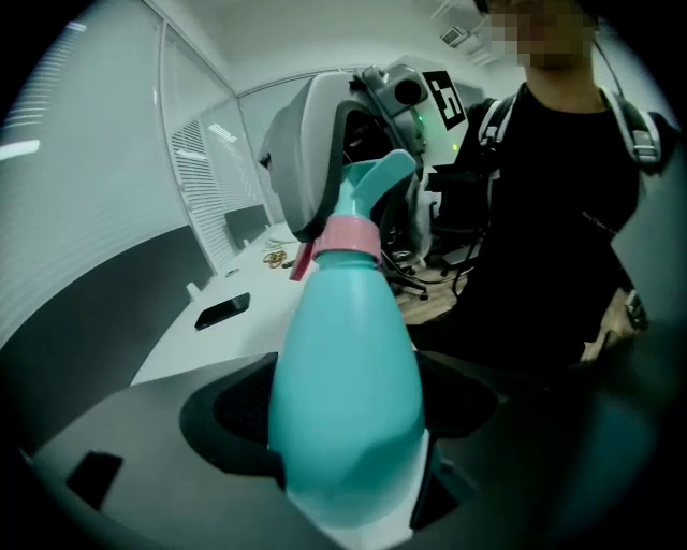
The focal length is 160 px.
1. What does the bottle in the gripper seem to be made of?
It seems to be made of plastic.
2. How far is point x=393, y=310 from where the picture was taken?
About 8.4 cm
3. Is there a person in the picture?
Yes, a person in a dark top is standing on the right.
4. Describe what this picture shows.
A gripper holds a teal spray bottle with a pink collar in an office-like room, with a white table, a grey device and a person in a dark top behind it.
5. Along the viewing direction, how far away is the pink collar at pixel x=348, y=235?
About 8.3 cm
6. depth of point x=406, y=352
About 7.6 cm
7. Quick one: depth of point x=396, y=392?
About 6.2 cm
